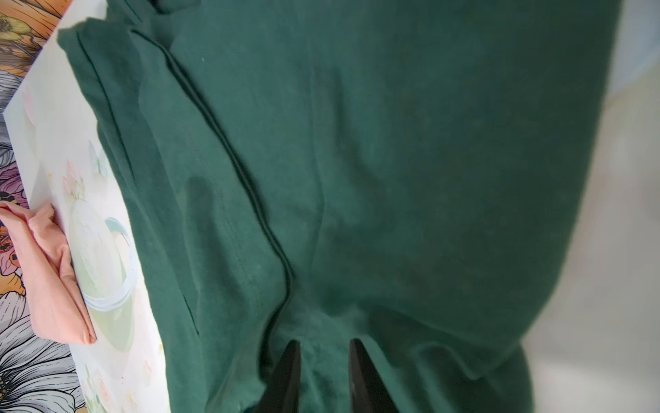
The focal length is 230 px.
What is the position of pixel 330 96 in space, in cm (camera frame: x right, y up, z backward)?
(0.2, 4.4, -9.1)

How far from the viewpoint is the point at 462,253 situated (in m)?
0.088

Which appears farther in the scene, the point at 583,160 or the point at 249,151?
the point at 249,151

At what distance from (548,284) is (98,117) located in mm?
286

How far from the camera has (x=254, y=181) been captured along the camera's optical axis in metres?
0.117

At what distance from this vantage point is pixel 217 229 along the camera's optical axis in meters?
0.133

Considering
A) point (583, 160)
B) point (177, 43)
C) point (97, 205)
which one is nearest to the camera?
point (583, 160)

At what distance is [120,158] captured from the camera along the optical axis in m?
0.177

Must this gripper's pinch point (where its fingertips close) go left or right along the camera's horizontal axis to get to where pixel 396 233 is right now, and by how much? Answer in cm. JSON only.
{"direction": "right", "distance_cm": 2.9}

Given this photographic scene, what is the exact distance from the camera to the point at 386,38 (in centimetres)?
8.0

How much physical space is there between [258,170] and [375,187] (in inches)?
2.31

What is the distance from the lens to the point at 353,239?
0.102 metres

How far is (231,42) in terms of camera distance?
0.109m

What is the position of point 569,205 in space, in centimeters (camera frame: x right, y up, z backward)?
(7.8, 0.3, -7.4)

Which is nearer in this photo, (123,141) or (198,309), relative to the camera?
(198,309)

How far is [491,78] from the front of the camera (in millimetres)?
74

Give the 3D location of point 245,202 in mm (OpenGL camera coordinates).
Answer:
(-41, 6, -119)

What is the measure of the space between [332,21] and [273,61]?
0.099 feet

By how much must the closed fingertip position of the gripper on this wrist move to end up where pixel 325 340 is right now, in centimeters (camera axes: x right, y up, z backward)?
(0.0, -1.0, -2.6)

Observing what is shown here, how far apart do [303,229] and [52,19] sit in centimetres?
32.9

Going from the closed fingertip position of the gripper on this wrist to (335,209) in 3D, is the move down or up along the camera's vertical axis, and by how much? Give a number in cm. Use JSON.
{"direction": "up", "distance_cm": 5.3}

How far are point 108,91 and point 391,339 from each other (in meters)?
0.244

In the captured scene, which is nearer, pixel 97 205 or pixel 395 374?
pixel 395 374

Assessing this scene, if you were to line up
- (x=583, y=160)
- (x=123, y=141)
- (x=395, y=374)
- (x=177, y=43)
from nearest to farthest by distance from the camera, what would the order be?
(x=583, y=160)
(x=395, y=374)
(x=177, y=43)
(x=123, y=141)

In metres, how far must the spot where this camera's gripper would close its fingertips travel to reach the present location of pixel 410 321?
0.039

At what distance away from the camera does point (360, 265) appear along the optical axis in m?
0.104

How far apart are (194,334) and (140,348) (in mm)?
180
